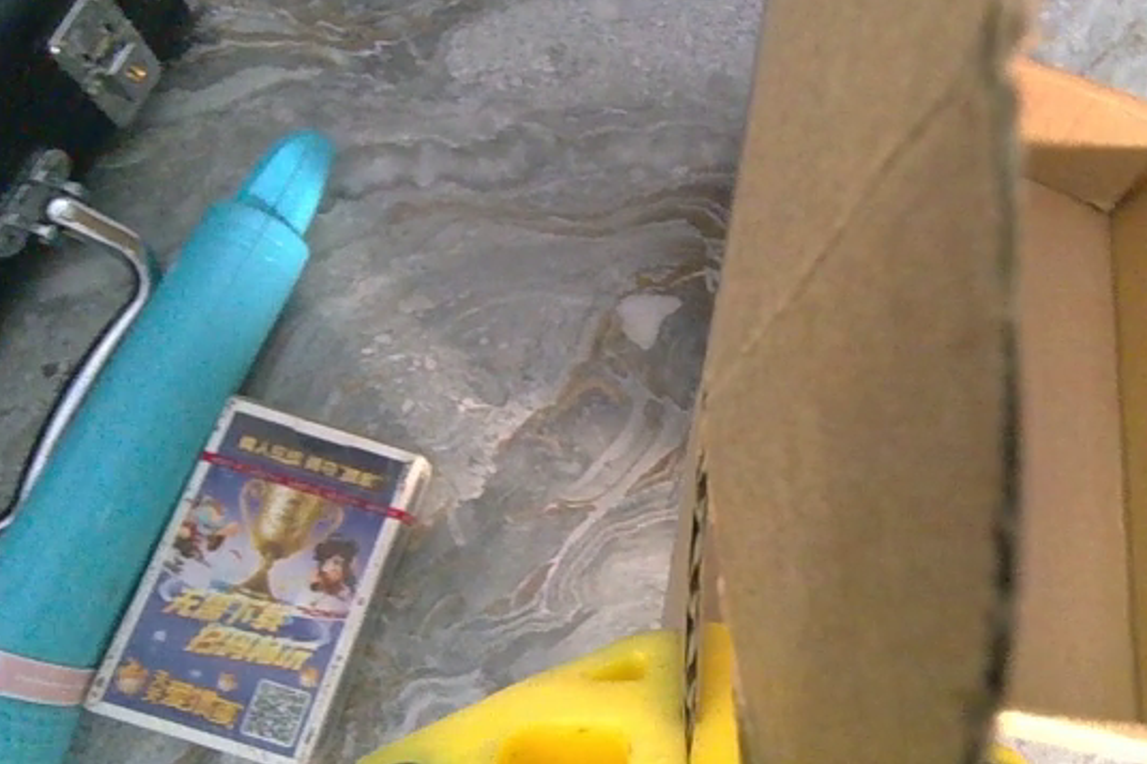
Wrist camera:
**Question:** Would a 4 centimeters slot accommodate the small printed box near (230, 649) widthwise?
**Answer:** No

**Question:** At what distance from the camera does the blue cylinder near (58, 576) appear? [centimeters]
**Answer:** Approximately 21.0 centimeters

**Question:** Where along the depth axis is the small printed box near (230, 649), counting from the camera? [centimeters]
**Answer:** Approximately 22.3 centimeters

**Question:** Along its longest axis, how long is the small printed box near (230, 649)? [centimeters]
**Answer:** Approximately 8.7 centimeters

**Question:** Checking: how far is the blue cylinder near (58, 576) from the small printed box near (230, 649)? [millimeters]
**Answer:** Approximately 45 millimeters

